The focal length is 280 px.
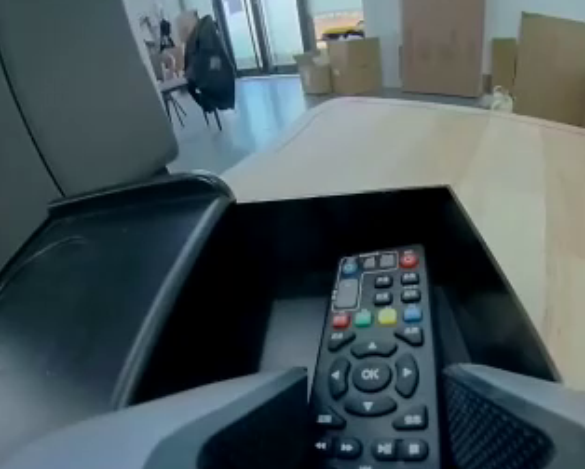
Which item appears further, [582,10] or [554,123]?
[582,10]

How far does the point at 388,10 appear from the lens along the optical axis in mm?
2010

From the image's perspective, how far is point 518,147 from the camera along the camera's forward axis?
254mm

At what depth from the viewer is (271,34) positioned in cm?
328.3

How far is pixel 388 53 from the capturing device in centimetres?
223.6

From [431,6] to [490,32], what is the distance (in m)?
0.53

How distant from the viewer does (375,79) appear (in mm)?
2324

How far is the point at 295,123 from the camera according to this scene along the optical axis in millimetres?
440

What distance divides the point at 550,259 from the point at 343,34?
2.99m

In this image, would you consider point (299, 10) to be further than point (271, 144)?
Yes

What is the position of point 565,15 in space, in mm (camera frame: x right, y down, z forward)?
(1837, -1650, 1082)

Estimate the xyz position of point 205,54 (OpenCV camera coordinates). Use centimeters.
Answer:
(-61.5, -114.9, 169.5)

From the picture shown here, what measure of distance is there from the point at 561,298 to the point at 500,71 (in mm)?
2477

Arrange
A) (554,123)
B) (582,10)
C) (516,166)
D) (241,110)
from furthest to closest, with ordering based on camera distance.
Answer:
(241,110)
(582,10)
(554,123)
(516,166)

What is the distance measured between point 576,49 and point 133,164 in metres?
2.62

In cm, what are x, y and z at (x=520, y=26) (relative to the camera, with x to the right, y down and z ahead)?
(157.4, -159.1, 133.2)

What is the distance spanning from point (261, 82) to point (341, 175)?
3.65 metres

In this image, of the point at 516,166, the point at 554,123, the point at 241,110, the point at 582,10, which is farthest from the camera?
the point at 241,110

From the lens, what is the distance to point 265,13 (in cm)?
313.3

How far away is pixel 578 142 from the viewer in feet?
0.77

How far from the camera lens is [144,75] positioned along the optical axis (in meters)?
0.35

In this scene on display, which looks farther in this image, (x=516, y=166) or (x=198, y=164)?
(x=198, y=164)

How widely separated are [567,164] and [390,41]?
8.686 ft
